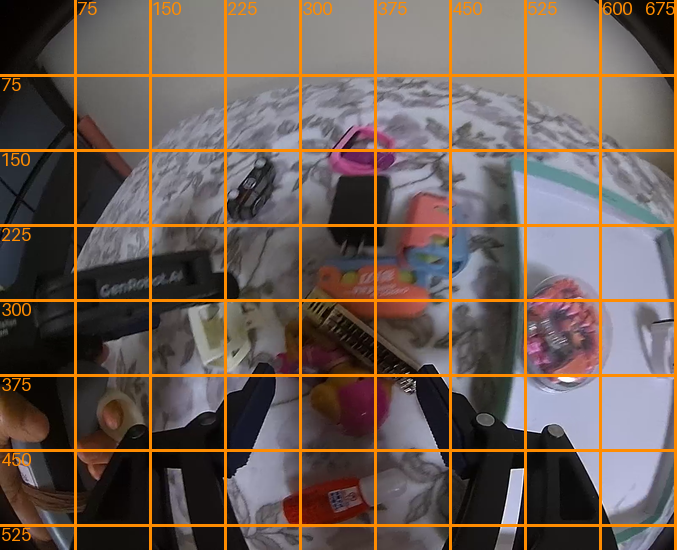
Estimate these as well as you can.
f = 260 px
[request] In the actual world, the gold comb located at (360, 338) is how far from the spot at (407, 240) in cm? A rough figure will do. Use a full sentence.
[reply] The distance separating the gold comb located at (360, 338) and the spot at (407, 240) is roughly 6 centimetres.
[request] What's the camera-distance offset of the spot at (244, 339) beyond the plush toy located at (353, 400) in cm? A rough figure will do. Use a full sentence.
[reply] Behind the plush toy located at (353, 400), at a greater camera distance, sits the spot at (244, 339), by 5 centimetres.
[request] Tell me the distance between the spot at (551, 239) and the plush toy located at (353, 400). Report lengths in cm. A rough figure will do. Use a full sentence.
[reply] A string stretched from the spot at (551, 239) to the plush toy located at (353, 400) would measure 19 centimetres.
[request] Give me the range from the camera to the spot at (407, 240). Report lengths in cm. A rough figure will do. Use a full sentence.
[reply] The spot at (407, 240) appears at a camera distance of 14 centimetres.
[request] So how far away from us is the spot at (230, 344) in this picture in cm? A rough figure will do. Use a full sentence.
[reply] In camera coordinates, the spot at (230, 344) has a depth of 16 centimetres.
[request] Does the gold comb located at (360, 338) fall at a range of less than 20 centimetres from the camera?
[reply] yep
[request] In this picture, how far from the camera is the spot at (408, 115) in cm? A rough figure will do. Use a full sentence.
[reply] Seen from the camera, the spot at (408, 115) lies at a depth of 25 centimetres.
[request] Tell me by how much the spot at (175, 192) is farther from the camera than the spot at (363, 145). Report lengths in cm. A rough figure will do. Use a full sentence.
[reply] The spot at (175, 192) is farther from the camera than the spot at (363, 145) by 8 centimetres.
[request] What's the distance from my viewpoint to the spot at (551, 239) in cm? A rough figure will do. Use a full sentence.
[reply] The distance from the camera to the spot at (551, 239) is 16 centimetres.
